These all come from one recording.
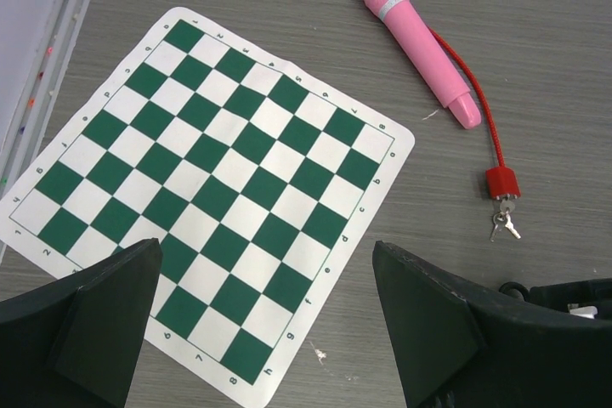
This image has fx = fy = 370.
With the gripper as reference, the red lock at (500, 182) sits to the right.
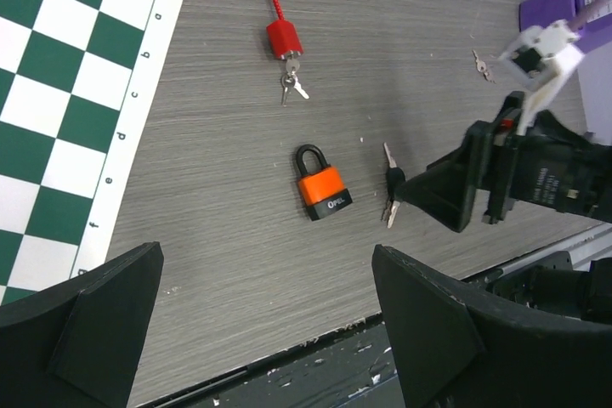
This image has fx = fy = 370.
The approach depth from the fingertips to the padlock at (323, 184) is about 16.1 centimeters.
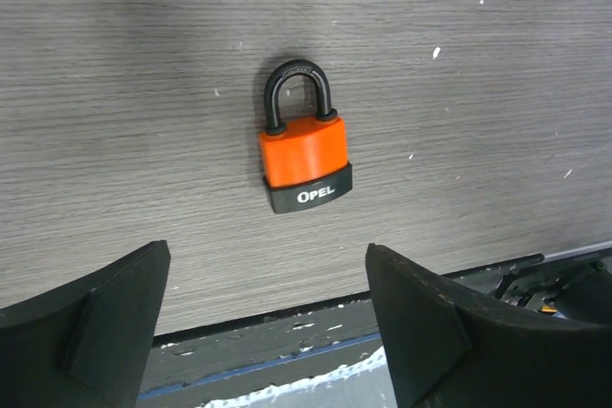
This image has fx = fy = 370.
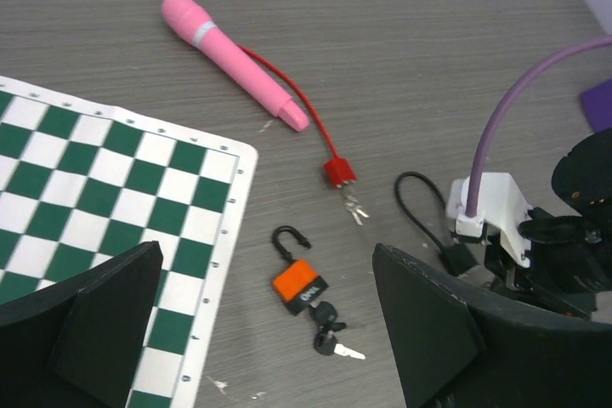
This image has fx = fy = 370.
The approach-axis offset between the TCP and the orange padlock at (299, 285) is 9.5 centimeters.
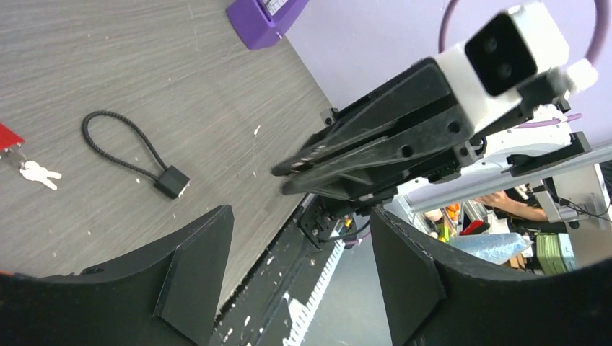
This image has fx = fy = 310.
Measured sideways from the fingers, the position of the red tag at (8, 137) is 27.7 centimeters left.
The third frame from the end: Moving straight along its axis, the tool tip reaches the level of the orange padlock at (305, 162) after 4.8 centimeters.
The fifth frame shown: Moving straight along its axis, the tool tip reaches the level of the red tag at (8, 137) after 13.3 centimeters.
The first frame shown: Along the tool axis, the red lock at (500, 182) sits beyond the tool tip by 17.7 centimeters.
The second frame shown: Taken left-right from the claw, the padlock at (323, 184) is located 5.2 centimeters right.
